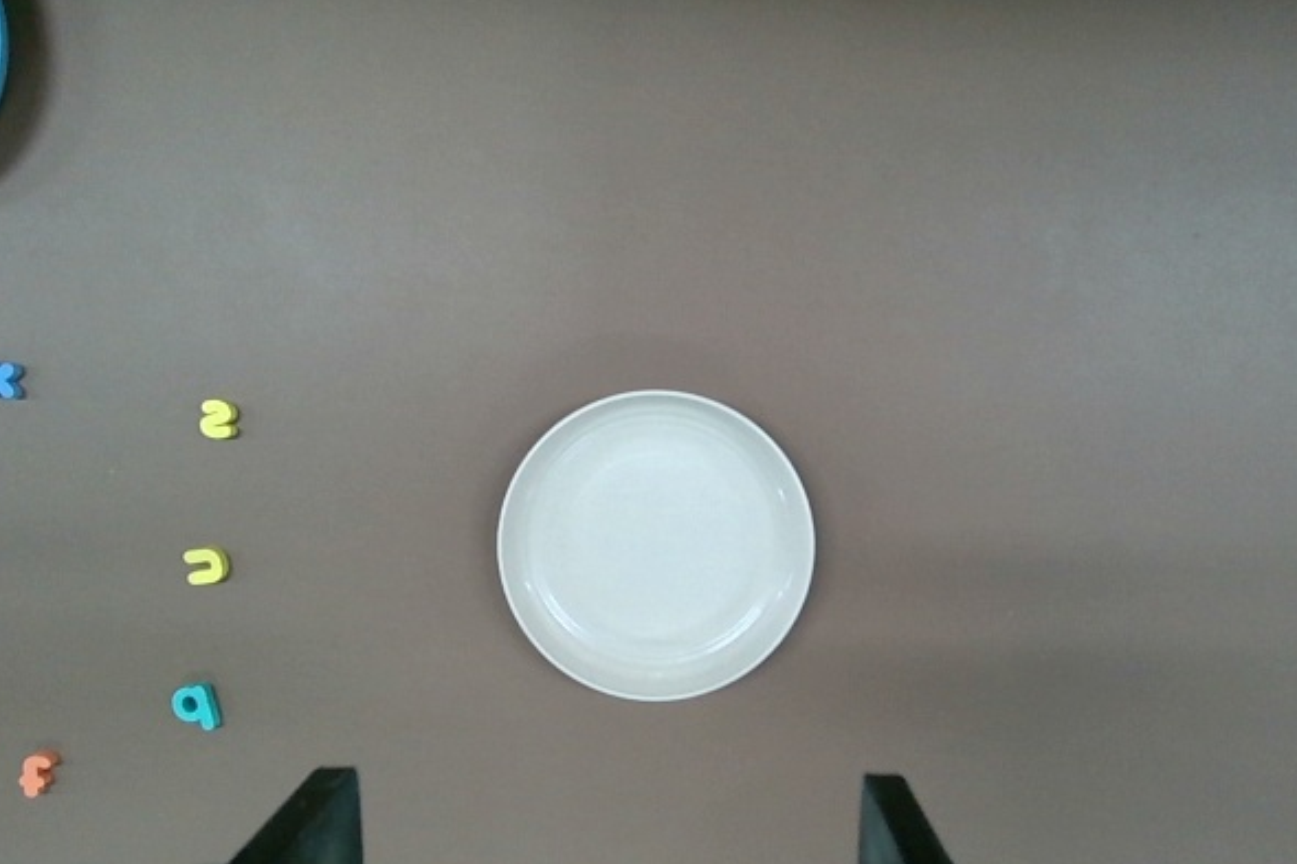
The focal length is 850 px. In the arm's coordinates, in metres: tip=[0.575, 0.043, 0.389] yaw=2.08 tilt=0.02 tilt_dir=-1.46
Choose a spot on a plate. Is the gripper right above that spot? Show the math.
Plate: pixel (656, 528)
Where the gripper would land: (661, 510)
Offset right in the picture: about -0.003 m
Offset up in the picture: about -0.012 m
Picture right, in the arm's axes = (cos(yaw), sin(yaw)) = (cos(2.08), sin(2.08)) = (-0.487, 0.873)
Picture up, in the arm's axes = (-sin(yaw), cos(yaw)) = (-0.873, -0.487)
Move = offset right * picture right + offset up * picture up = -0.003 * (-0.487, 0.873) + (-0.012) * (-0.873, -0.487) = (0.012, 0.003) m
New position = tip + move = (0.575, 0.043) + (0.012, 0.003) = (0.587, 0.046) m
Distance to move = sqrt(0.012^2 + 0.003^2) = 0.012 m
Lined up (within 0.02 m)? 0.012 < 0.02, so yes
